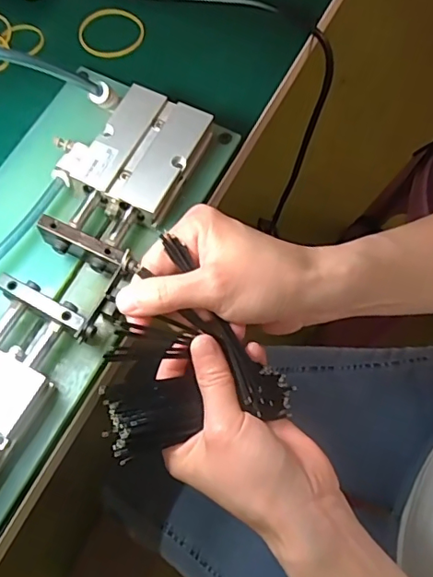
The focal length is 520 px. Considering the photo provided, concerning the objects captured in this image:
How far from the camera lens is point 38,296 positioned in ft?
0.874

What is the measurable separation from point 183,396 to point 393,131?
1.265m

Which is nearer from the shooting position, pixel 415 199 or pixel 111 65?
pixel 111 65

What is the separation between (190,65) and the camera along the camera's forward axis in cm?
37.3

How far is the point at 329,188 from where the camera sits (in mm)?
1300

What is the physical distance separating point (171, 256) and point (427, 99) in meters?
1.339

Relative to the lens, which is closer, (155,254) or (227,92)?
(155,254)

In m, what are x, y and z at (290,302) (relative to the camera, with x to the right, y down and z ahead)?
(0.038, 0.008, 0.272)

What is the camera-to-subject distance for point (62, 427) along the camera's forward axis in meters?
0.263

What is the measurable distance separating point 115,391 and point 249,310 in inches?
3.21

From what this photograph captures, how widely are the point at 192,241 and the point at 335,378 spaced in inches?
11.02

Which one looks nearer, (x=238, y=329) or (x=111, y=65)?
(x=238, y=329)

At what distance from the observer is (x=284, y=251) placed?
10.93 inches

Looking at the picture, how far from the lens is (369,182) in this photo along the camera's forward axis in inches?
52.87

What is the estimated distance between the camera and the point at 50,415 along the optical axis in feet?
0.864

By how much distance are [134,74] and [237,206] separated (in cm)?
76.3

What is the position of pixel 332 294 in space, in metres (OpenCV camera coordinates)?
(0.061, 0.004, 0.282)

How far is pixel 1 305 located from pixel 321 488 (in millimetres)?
198

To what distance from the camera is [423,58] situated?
140.0 cm

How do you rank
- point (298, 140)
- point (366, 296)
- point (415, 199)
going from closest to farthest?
point (366, 296), point (415, 199), point (298, 140)

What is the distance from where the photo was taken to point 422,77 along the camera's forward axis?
140.0 centimetres

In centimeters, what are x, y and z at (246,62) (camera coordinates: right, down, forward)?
(2.0, -15.2, 36.7)

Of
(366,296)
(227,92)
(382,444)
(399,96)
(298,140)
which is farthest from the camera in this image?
(399,96)
